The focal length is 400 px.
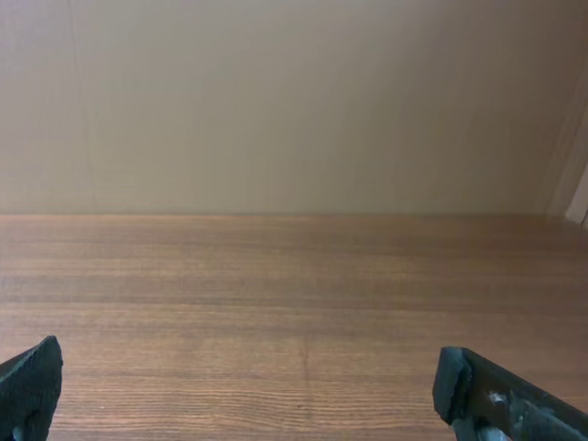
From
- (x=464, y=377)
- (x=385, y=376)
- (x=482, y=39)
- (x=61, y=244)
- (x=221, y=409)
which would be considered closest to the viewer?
(x=464, y=377)

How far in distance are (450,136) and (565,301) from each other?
27.2 centimetres

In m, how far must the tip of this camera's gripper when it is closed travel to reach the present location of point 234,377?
0.257

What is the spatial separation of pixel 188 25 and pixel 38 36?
19.9cm

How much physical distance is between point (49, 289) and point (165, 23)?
361 mm

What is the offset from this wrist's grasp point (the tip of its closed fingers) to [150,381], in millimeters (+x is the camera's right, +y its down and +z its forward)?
(-109, 98, 222)

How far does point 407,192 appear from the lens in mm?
650

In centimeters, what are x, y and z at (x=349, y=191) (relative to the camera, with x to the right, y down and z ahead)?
(8.6, -4.5, 63.8)

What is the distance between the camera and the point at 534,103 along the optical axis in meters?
0.611

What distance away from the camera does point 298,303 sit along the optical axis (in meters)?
0.429

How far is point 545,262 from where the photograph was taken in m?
0.546

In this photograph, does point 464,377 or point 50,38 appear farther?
point 50,38

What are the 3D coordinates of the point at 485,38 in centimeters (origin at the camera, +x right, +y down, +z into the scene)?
(25.9, -24.7, 56.3)

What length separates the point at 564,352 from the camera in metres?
0.390

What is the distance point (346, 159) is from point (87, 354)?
437mm

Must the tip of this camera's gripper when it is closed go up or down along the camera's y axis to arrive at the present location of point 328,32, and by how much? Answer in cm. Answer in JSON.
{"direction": "up", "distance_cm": 28.5}

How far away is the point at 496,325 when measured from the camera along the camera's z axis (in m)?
0.418

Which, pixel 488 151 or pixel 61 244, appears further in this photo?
pixel 488 151

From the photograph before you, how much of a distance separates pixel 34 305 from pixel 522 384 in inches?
17.48

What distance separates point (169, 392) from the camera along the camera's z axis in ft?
1.011

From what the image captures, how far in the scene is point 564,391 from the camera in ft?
1.138

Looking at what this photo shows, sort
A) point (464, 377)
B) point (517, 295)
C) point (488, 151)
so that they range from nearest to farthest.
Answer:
point (464, 377)
point (517, 295)
point (488, 151)

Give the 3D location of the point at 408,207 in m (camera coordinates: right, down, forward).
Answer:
(0.182, -0.021, 0.662)

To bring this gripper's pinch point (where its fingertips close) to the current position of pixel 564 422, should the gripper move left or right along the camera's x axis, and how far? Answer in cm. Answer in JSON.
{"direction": "right", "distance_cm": 5.1}

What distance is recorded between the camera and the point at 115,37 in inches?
19.75

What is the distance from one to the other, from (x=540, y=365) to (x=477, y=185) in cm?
34.9

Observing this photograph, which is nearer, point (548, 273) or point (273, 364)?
point (273, 364)
